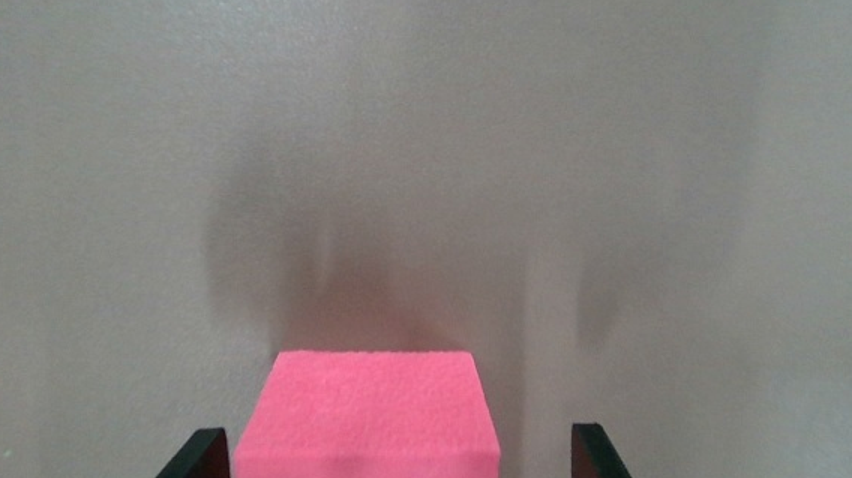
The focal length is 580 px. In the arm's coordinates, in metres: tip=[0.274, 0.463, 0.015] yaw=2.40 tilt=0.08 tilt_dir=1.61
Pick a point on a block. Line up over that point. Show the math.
Block: at (363, 463)
Spot straight below the gripper: (400, 435)
Error right in the image ~ -0.008 m
Error up in the image ~ 0.017 m, ignoring height (the point only appears below the landing spot because of the viewpoint)
Image right, in the arm's axes = (cos(yaw), sin(yaw)) = (cos(2.40), sin(2.40)) = (-0.737, 0.675)
Image up, in the arm's axes = (-sin(yaw), cos(yaw)) = (-0.675, -0.737)
Move = error right * image right + error up * image up = -0.008 * (-0.737, 0.675) + 0.017 * (-0.675, -0.737) = (-0.006, -0.018) m
Target = tip + move = (0.274, 0.463) + (-0.006, -0.018) = (0.268, 0.445) m
Distance to move = sqrt((-0.006)**2 + (-0.018)**2) = 0.019 m
Lined up already (within 0.02 m)? 0.019 < 0.02, so yes
